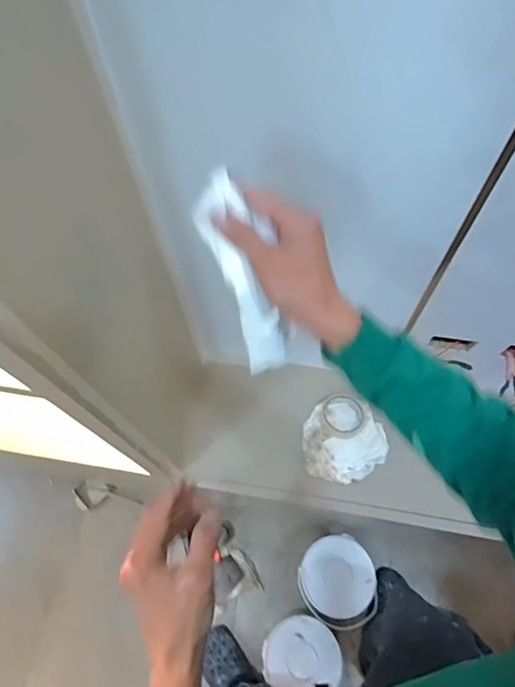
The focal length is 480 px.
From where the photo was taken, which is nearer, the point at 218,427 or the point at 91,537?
the point at 218,427

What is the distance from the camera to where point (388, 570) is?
1.377 m

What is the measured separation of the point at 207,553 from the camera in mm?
411

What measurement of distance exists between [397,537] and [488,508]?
1.179 m

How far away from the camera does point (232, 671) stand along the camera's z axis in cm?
126.4

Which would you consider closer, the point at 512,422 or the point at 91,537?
the point at 512,422

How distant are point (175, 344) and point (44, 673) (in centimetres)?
100.0

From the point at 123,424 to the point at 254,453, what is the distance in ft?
1.323

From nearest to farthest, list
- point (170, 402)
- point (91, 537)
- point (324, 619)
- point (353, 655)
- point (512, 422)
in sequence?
point (512, 422) → point (170, 402) → point (324, 619) → point (353, 655) → point (91, 537)

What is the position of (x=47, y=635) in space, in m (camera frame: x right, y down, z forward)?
(-0.563, 0.780, 1.338)

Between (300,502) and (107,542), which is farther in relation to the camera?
(107,542)

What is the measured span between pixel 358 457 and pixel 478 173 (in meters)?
0.635

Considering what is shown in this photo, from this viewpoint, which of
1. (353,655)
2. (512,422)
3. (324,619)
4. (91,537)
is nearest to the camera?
(512,422)

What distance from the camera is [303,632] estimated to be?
115.6cm

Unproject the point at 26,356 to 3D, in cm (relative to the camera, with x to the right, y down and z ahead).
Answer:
(-19.8, 1.0, 41.3)

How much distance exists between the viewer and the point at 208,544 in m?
0.417

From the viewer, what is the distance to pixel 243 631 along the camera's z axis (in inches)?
52.49

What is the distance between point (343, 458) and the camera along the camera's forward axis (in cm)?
100.4

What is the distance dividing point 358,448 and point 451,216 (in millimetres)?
560

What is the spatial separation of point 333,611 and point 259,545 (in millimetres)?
300

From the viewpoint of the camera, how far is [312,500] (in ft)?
3.264

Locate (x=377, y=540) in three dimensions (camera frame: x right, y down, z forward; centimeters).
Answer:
(35.6, 58.2, 147.7)

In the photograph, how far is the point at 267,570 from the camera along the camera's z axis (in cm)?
141.0
